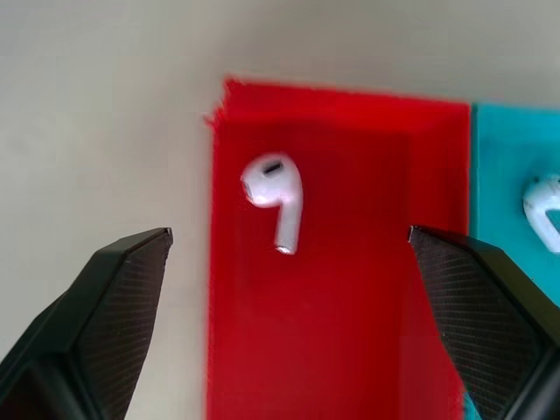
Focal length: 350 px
Determine whether the spot at <488, 341> is positioned farther from the camera than the spot at <543, 171>. nope
Determine whether the spot at <132, 388> is positioned farther from the camera than the spot at <466, 119>. nope
Determine whether the spot at <449, 317> is positioned farther from the camera than the spot at <555, 213>. nope
i need the depth for the spot at <270, 159> approximately 14.5 cm
What distance separates the spot at <488, 341> from the spot at <466, 119>? approximately 10.2 cm
What is the true 3D distance from the spot at <132, 388> to the spot at <449, 317>? approximately 7.4 cm
How far would I have to move to get from the spot at <270, 159> to the spot at <555, 213> in a straight line? approximately 13.1 cm
